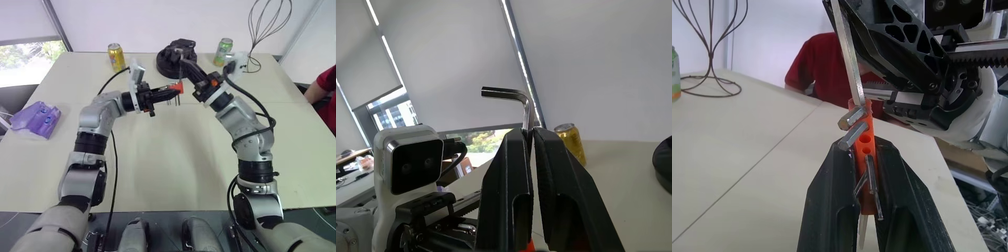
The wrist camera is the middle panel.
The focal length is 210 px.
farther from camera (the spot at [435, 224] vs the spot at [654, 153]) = The spot at [654, 153]
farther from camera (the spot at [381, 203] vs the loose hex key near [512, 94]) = The spot at [381, 203]
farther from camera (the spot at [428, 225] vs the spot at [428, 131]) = The spot at [428, 131]
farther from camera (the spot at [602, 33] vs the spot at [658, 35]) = The spot at [602, 33]
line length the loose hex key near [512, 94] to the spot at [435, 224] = 104 millimeters
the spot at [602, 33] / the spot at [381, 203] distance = 748 millimeters
